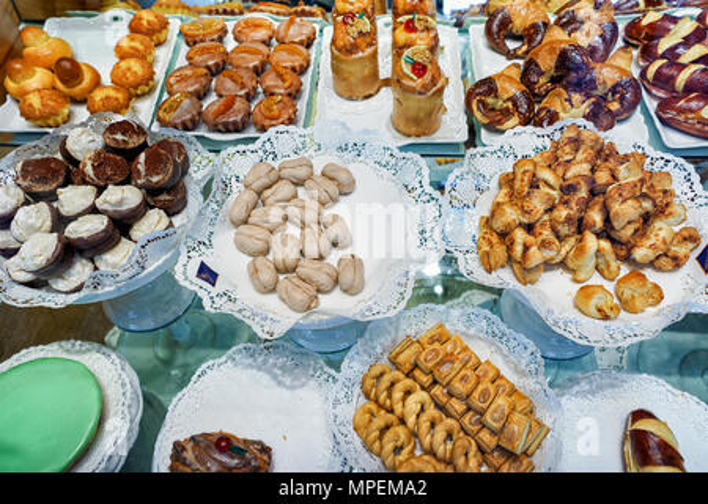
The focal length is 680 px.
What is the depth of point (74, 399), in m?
0.710
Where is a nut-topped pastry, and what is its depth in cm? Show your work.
Pixel: (227, 114)
Opposite edges: (202, 118), (249, 109)
Size in the image = sqrt((249 - 202)^2 + (118 - 109)^2) = 48 px
Actual size ≈ 7.0 cm
Depth = focal length * actual size / size in the image = 680 * 7.0 / 48 = 99.2 cm
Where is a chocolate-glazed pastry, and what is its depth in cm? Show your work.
Pixel: (41, 177)
Opposite edges: (14, 180), (66, 174)
Size in the image = sqrt((66 - 14)^2 + (180 - 174)^2) = 52 px
Actual size ≈ 6.2 cm
Depth = focal length * actual size / size in the image = 680 * 6.2 / 52 = 81.1 cm
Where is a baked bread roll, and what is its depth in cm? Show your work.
Pixel: (650, 444)
Opposite edges: (630, 413), (671, 471)
Size in the image = sqrt((671 - 630)^2 + (471 - 413)^2) = 71 px
Actual size ≈ 7.2 cm
Depth = focal length * actual size / size in the image = 680 * 7.2 / 71 = 69.0 cm
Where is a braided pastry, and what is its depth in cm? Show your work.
Pixel: (397, 446)
Opposite edges: (389, 468), (405, 426)
Size in the image = sqrt((405 - 389)^2 + (468 - 426)^2) = 45 px
Actual size ≈ 4.7 cm
Depth = focal length * actual size / size in the image = 680 * 4.7 / 45 = 71.0 cm
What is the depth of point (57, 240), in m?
0.735
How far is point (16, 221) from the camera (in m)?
0.753
